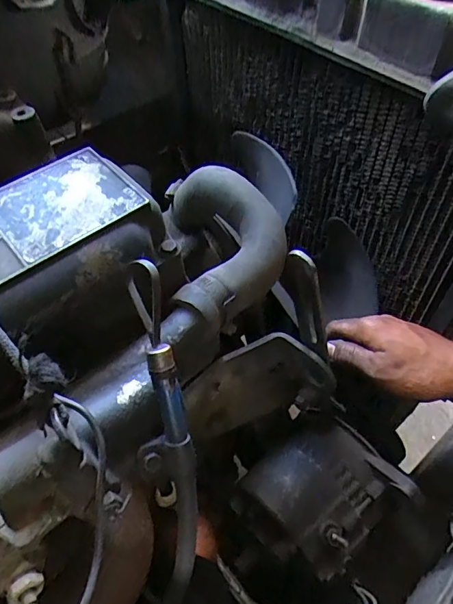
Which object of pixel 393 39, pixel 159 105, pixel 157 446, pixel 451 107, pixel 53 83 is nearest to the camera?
pixel 157 446

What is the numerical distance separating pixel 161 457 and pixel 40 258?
135 mm

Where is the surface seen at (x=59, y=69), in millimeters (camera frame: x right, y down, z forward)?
(-186, -259, 496)

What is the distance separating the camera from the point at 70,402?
230 mm

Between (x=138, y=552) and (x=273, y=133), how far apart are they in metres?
0.470

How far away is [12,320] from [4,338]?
3.2cm

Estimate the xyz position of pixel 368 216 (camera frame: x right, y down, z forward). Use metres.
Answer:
(0.158, -0.095, 0.494)

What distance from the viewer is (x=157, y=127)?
74.0cm

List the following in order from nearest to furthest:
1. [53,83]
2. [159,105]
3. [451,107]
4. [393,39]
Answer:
[451,107]
[393,39]
[53,83]
[159,105]

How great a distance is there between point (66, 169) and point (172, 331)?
13.2 centimetres

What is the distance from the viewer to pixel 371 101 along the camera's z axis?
0.412 m

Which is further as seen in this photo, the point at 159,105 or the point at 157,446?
the point at 159,105

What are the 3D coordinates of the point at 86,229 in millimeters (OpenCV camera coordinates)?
(-85, -44, 270)

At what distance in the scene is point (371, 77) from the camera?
394 millimetres

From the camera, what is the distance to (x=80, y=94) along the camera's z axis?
1.737 ft

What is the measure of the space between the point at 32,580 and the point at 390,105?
0.436 meters

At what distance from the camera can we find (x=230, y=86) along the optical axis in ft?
1.840

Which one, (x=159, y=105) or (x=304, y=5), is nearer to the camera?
(x=304, y=5)

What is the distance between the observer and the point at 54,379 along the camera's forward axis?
7.68 inches

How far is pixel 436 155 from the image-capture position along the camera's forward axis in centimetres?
39.4

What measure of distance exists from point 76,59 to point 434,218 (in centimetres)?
42.5

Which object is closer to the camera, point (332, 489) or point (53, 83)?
point (332, 489)

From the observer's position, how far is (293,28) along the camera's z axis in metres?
0.432
